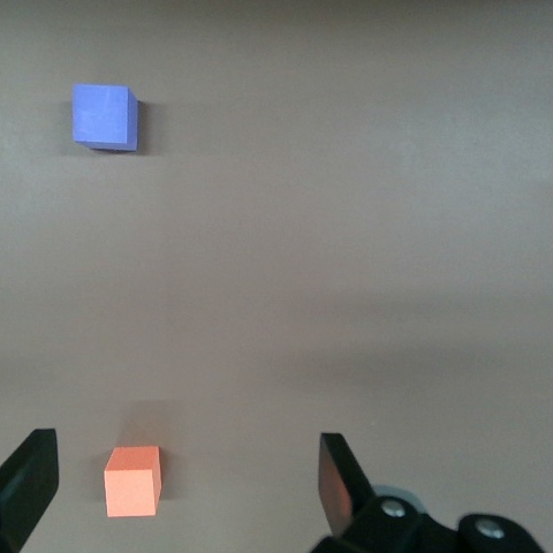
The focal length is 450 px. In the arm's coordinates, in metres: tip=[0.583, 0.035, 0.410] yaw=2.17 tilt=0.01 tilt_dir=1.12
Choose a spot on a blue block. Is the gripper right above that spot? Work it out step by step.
Blue block: at (105, 108)
Where the gripper would land: (208, 285)
Gap right in the picture: about -0.109 m
Gap up in the picture: about 0.203 m
Picture right, in the arm's axes = (cos(yaw), sin(yaw)) = (cos(2.17), sin(2.17)) = (-0.564, 0.826)
Picture up, in the arm's axes = (-sin(yaw), cos(yaw)) = (-0.826, -0.564)
Move = gap right * picture right + gap up * picture up = -0.109 * (-0.564, 0.826) + 0.203 * (-0.826, -0.564) = (-0.106, -0.205) m
Goal = tip + move = (0.583, 0.035) + (-0.106, -0.205) = (0.477, -0.170) m
Length of the move = sqrt((-0.106)^2 + (-0.205)^2) = 0.231 m
Lined up (within 0.02 m)? 0.231 >= 0.02, so no
